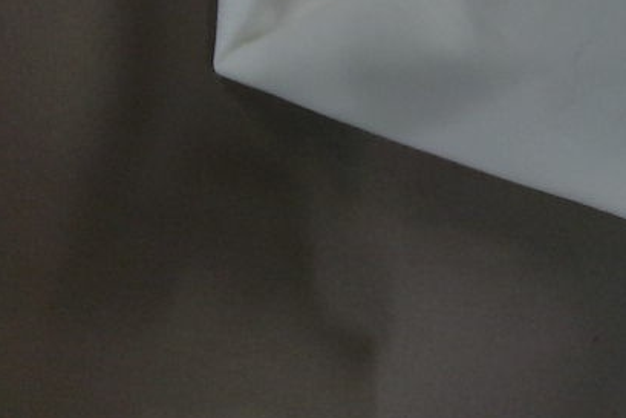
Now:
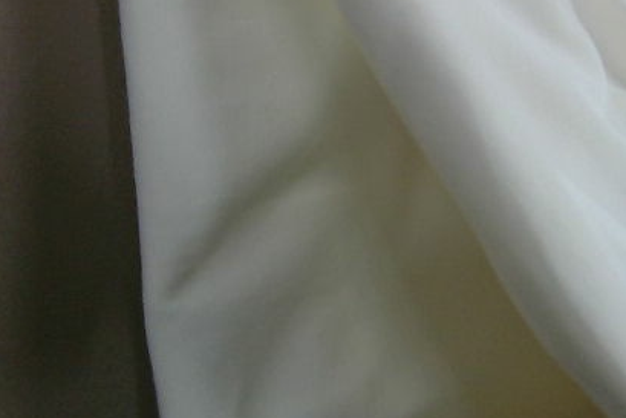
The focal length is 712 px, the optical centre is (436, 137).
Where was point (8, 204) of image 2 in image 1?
out of view
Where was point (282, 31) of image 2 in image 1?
out of view
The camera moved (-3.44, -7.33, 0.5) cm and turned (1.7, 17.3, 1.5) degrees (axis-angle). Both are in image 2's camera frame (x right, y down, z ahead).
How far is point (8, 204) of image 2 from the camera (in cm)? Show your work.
Same point in image 1: out of view, so can't triangulate
Estimated depth ≈ 13.3 cm
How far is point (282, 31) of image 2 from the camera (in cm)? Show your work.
Same point in image 1: out of view, so can't triangulate
Estimated depth ≈ 17.1 cm
